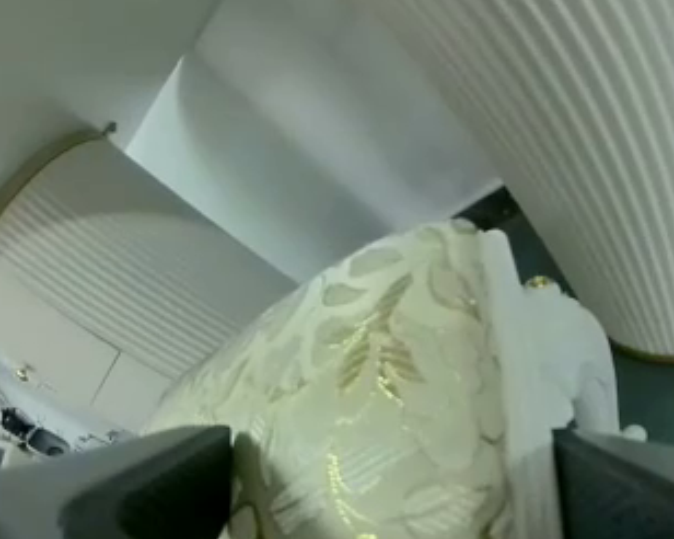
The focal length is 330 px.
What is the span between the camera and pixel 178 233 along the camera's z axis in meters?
0.471

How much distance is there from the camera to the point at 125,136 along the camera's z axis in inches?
23.79

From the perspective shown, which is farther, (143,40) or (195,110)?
(195,110)

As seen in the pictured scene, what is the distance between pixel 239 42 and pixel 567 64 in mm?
571

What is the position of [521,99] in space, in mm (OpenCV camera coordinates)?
(121, -115, 185)

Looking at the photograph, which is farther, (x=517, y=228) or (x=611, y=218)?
(x=517, y=228)

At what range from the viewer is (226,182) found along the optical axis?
2.452ft

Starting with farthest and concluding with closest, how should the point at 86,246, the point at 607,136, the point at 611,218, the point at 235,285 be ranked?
the point at 235,285, the point at 86,246, the point at 611,218, the point at 607,136

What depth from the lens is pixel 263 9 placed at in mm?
481

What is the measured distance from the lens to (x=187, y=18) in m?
0.446

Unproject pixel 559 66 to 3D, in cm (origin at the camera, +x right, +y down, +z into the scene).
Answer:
(12.9, -12.3, 15.1)

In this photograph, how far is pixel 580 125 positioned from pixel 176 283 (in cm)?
47.9

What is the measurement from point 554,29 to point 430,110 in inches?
18.17

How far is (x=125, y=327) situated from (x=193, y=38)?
1.669 feet

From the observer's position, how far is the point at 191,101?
0.616 meters

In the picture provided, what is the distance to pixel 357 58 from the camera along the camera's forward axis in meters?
0.522

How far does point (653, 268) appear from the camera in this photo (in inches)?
8.58

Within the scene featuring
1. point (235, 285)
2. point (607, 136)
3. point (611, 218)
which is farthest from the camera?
point (235, 285)

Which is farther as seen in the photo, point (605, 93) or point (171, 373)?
point (171, 373)

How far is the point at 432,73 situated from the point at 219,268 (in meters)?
0.394

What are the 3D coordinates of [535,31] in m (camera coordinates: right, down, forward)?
(0.109, -0.138, 0.143)

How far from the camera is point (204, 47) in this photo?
0.535m

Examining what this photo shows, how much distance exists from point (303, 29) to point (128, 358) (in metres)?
0.575
